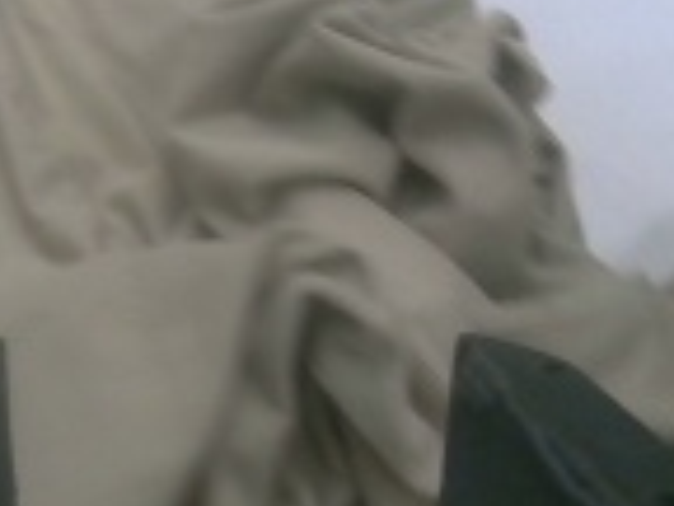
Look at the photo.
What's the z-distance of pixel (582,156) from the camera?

33.8 cm.

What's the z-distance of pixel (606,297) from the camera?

22.4 cm.

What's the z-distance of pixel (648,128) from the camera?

36.0 cm.

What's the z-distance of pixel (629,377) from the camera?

21.7 cm.

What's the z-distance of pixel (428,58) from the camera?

22.5 cm.

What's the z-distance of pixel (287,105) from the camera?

23.3 cm.

